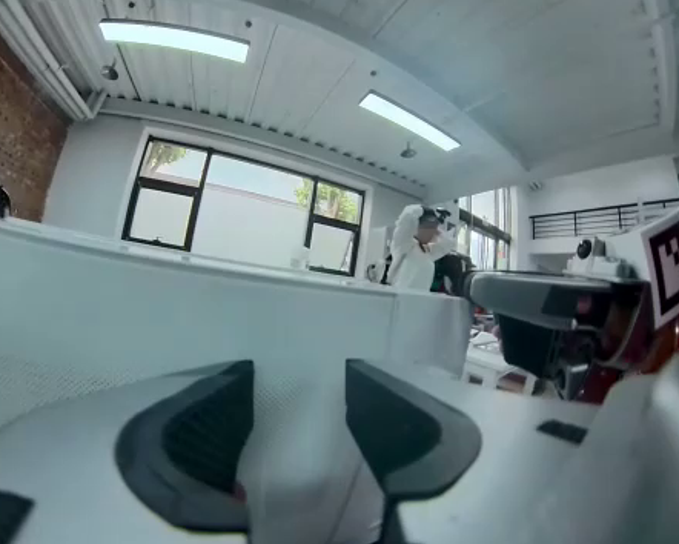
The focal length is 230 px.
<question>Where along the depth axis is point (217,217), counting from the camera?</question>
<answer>2.72 m</answer>
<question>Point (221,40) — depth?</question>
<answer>0.98 m</answer>
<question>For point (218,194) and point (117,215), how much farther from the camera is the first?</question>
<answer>0.80 m</answer>
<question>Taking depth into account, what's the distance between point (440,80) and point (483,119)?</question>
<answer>0.69 m</answer>
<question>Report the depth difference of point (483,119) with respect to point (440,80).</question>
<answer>0.33 m</answer>
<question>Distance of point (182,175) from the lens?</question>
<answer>2.42 m</answer>
